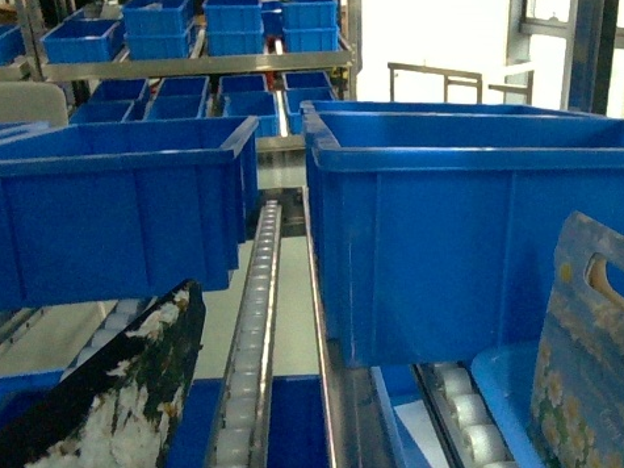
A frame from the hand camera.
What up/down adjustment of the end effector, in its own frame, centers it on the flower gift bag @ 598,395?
16.4 centimeters down.
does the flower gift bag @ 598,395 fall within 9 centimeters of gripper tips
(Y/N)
N.
